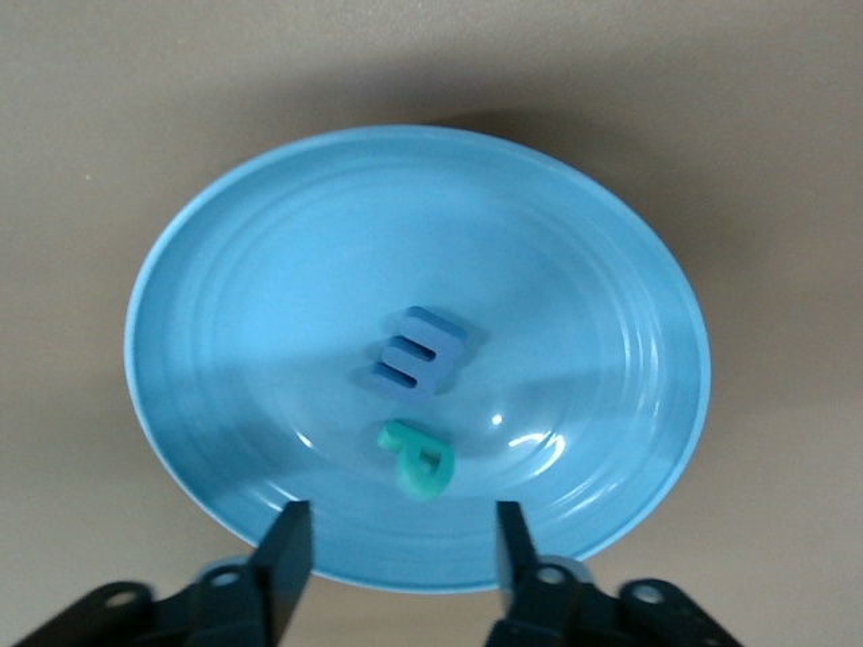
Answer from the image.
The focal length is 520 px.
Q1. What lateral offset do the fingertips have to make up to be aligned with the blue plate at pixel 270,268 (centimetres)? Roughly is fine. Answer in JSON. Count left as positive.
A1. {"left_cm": 5}

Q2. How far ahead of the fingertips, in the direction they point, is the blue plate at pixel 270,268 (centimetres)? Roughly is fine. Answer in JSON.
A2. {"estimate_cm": 2}

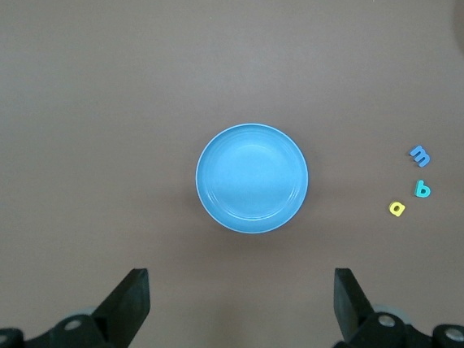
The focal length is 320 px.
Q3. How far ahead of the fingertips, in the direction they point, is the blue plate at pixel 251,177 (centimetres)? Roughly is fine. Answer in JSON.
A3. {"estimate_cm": 41}

